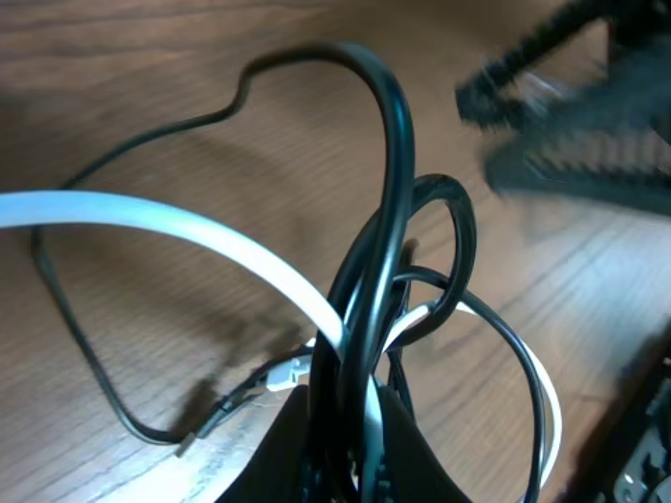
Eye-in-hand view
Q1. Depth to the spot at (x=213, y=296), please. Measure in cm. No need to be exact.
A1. 24 cm

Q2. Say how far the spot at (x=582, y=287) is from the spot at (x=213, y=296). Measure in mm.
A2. 306 mm

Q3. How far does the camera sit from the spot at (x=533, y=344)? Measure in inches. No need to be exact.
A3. 13 in

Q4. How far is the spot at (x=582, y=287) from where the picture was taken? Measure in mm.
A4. 377 mm

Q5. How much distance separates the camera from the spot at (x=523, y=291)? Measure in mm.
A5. 343 mm

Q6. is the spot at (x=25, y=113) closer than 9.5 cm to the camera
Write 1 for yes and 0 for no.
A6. 0

